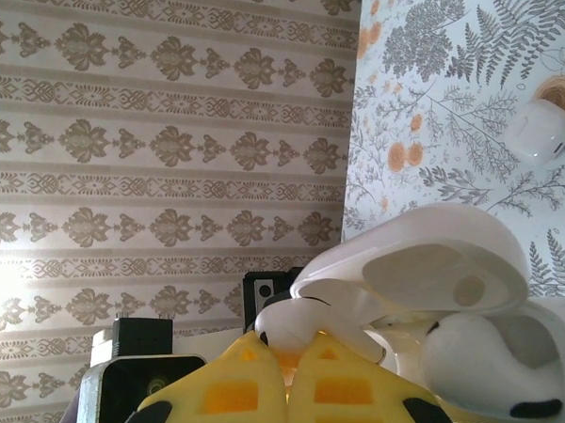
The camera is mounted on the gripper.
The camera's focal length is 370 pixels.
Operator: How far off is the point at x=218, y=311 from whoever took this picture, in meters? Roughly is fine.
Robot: 0.70 m
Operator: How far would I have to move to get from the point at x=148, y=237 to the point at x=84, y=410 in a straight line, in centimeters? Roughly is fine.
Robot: 54 cm
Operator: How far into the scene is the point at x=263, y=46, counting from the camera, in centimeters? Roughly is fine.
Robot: 64 cm
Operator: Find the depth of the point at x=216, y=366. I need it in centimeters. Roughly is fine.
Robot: 8 cm
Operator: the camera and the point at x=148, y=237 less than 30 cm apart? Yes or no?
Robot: No
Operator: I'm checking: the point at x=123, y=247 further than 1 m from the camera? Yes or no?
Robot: No
